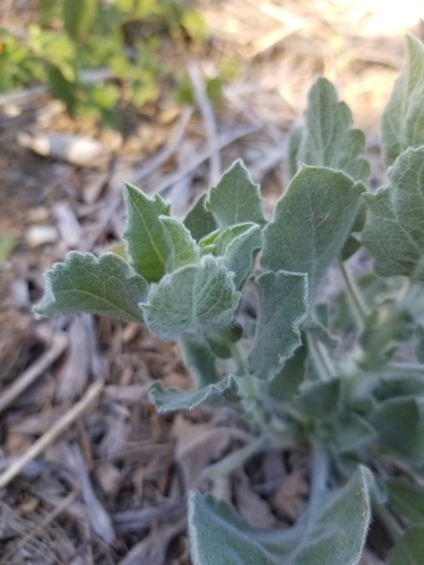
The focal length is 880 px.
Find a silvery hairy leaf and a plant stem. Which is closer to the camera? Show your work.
Silvery hairy leaf: pixel (311, 224), depth ≈ 28.6 cm
Plant stem: pixel (318, 475), depth ≈ 35.7 cm
Comparison: 28.6 < 35.7
Closer to the camera: silvery hairy leaf
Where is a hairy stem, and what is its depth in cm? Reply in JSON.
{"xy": [354, 297], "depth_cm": 33.6}
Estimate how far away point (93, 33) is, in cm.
52.3
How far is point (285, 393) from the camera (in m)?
0.33
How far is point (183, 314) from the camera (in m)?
0.27
